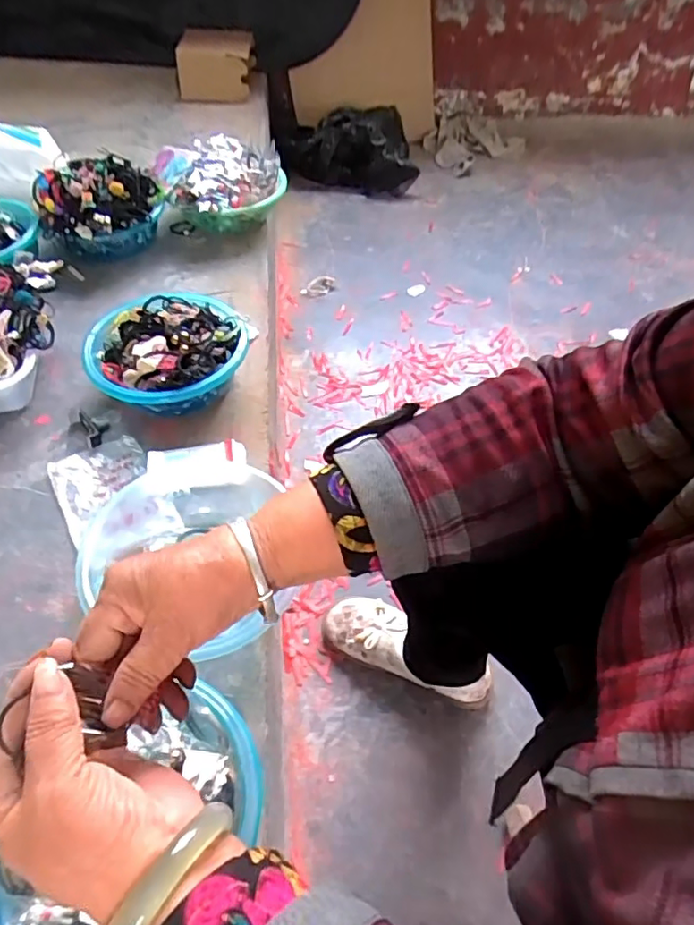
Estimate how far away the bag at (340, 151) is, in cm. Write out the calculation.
Endpoints: (278, 149), (409, 149)
Real span ≈ 36.6 cm
Apparent span = 409 - 278 = 131 px
Focal length ≈ 570 px
Depth = focal length · real span / apparent span = 570 · 36.6 / 131 = 159.3 cm
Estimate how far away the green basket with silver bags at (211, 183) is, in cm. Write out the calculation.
Endpoints: (155, 174), (286, 174)
Real span ≈ 25.8 cm
Apparent span = 286 - 155 = 131 px
Depth = focal length · real span / apparent span = 570 · 25.8 / 131 = 112.3 cm
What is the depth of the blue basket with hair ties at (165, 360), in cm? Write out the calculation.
Endpoints: (82, 351), (248, 351)
Real span ≈ 24.1 cm
Apparent span = 248 - 82 = 166 px
Depth = focal length · real span / apparent span = 570 · 24.1 / 166 = 82.8 cm
